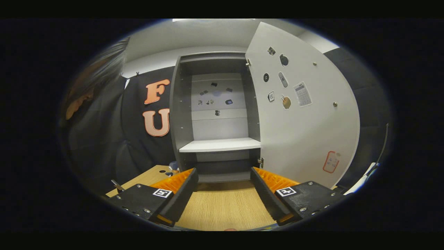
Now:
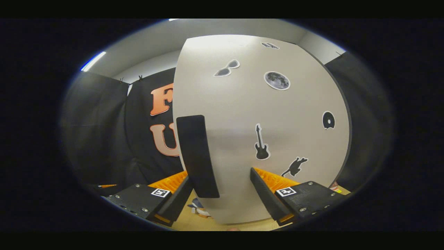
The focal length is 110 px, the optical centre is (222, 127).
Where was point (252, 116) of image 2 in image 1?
hidden
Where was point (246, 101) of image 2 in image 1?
hidden
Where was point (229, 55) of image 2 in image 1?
hidden
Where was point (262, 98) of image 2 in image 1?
hidden
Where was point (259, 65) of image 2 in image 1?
hidden
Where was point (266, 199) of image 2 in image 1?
on the gripper
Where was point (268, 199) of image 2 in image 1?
on the gripper
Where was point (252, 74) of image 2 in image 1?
hidden
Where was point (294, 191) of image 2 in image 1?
on the gripper
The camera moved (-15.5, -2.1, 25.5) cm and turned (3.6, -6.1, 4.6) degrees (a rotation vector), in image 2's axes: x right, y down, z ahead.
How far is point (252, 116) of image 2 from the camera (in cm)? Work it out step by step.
Same point in image 1: hidden, so can't triangulate
Depth by eye: about 16.2 cm
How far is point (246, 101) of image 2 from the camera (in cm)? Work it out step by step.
Same point in image 1: hidden, so can't triangulate
Depth by eye: about 16.4 cm
